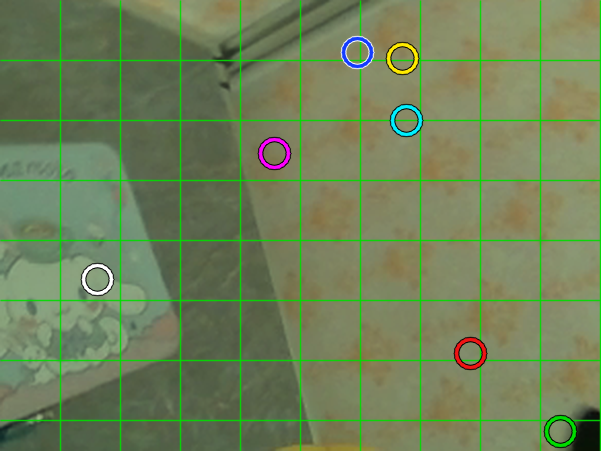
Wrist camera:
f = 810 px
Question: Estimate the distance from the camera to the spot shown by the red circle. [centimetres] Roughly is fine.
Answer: 72 cm

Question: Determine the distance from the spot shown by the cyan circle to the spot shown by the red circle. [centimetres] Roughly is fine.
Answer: 22 cm

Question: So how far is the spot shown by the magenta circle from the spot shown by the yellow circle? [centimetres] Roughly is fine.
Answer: 17 cm

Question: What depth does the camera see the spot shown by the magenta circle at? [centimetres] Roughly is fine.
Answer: 84 cm

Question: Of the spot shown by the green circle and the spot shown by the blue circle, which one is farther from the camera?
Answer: The spot shown by the blue circle

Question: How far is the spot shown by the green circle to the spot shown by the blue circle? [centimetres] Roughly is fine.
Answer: 40 cm

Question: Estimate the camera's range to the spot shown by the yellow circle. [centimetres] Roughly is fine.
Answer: 78 cm

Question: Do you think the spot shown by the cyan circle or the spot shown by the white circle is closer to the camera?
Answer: The spot shown by the white circle

